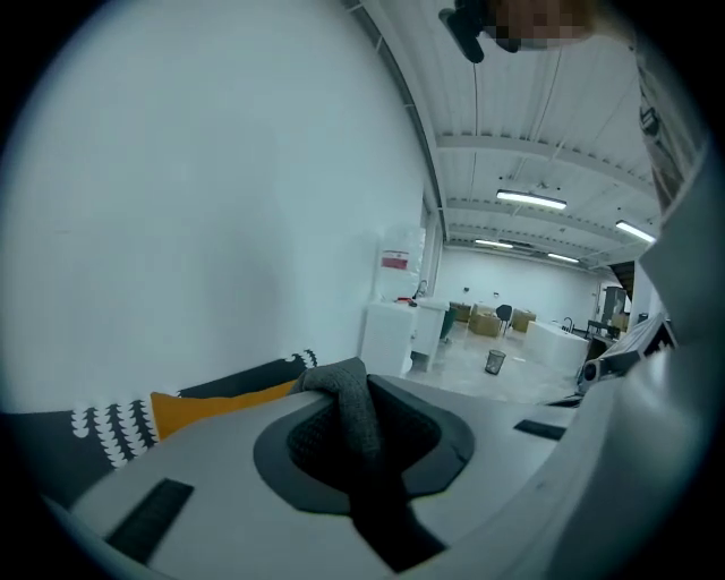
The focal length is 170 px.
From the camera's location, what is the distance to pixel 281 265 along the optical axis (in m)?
0.540

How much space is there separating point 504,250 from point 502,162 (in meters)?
4.144

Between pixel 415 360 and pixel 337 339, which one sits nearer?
pixel 337 339

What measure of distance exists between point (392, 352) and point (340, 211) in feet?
2.710

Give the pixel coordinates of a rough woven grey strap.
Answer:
(354, 412)

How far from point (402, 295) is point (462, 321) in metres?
4.989

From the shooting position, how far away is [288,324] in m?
0.598

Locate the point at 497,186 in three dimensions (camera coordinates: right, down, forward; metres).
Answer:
(2.423, -1.883, 2.320)

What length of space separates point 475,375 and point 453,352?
0.697 metres

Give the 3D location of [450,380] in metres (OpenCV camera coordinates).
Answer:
(1.003, 1.026, 1.715)

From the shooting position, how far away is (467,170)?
2202 mm

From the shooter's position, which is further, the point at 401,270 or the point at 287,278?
the point at 401,270

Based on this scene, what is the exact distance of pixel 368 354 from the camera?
1.055m

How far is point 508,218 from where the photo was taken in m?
3.249

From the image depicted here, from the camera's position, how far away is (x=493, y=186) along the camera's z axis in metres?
2.364

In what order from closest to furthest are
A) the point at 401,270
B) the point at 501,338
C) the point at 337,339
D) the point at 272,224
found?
1. the point at 272,224
2. the point at 337,339
3. the point at 401,270
4. the point at 501,338

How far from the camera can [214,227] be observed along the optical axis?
337mm

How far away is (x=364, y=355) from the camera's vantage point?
1071mm
